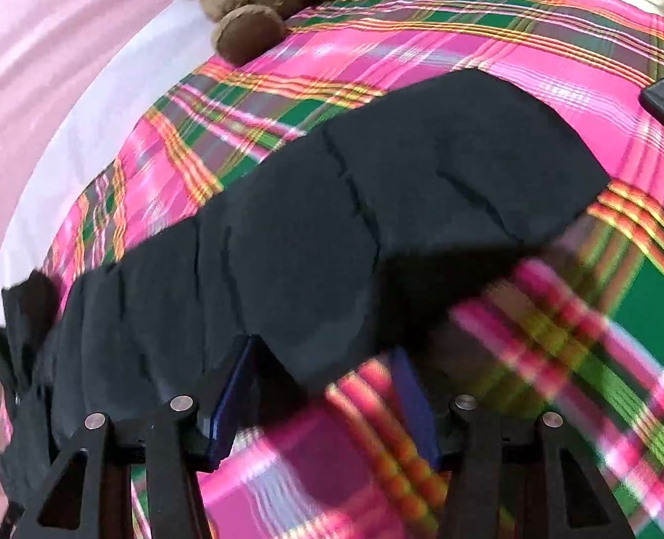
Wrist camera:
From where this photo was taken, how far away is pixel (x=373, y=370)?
12.4 centimeters
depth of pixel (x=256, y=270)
14.0 centimeters
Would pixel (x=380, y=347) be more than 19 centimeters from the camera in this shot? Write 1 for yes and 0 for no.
0
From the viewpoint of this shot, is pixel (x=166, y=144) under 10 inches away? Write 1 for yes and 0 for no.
0
